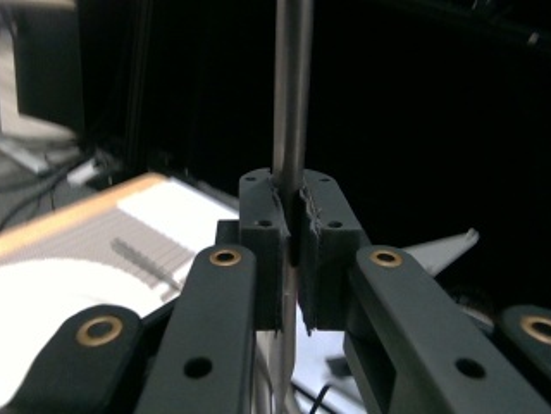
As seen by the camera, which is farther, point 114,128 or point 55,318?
point 114,128

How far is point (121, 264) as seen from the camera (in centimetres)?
43.4

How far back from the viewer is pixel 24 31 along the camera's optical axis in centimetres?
181.7

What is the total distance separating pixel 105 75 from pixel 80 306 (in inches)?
72.73

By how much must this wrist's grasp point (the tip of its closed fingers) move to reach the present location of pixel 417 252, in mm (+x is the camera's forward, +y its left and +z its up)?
(262, -138, -49)

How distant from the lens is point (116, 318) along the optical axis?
0.061 metres

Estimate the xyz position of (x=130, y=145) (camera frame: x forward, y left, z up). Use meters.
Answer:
(1.684, 0.666, 0.280)

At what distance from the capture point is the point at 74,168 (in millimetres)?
1869

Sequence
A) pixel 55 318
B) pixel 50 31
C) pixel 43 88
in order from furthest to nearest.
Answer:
pixel 43 88 → pixel 50 31 → pixel 55 318

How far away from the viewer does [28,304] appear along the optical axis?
1.084ft

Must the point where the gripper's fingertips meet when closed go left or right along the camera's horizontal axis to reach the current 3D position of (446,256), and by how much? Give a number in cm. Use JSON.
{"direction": "right", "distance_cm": 15.7}

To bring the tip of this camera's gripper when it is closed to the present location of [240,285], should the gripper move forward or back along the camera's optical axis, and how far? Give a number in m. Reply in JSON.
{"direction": "back", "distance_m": 0.041}

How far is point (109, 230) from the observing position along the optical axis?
48.1 centimetres

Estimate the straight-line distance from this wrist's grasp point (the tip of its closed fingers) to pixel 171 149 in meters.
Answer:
1.808

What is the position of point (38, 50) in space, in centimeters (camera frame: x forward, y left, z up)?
(182.7, 119.5, 78.7)

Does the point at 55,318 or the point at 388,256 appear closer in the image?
the point at 388,256

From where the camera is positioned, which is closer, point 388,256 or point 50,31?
point 388,256

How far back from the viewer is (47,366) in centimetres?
5.1

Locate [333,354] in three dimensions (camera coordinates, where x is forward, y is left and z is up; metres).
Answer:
(0.391, -0.060, -0.154)

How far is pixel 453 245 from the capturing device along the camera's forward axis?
1.169 ft

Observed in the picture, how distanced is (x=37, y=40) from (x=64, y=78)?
224mm

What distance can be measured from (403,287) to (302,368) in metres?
0.336

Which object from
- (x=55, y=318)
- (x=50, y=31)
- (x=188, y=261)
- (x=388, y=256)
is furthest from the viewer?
(x=50, y=31)

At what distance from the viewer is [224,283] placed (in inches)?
2.65

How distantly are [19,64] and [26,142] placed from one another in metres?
0.410

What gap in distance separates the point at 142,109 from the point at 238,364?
1691 mm

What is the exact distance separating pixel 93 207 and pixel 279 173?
0.502 meters
